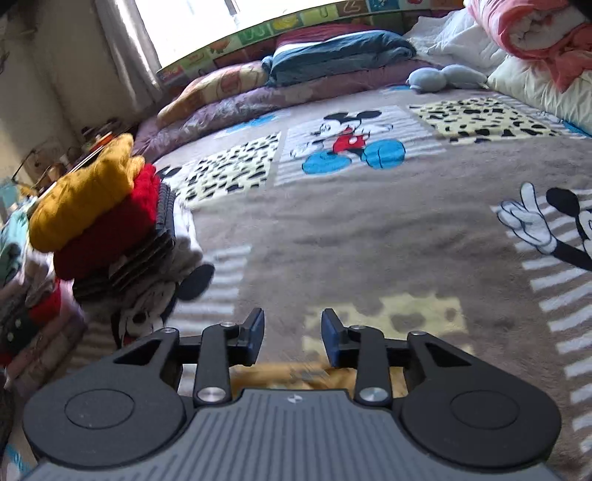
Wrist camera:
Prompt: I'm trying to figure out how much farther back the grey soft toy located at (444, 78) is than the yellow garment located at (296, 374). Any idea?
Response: 15.5 inches.

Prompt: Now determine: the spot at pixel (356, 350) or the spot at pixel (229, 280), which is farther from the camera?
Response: The spot at pixel (229, 280).

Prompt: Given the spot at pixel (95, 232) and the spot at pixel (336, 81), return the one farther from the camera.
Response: The spot at pixel (336, 81).

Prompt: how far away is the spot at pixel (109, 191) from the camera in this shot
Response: 10.6 inches.

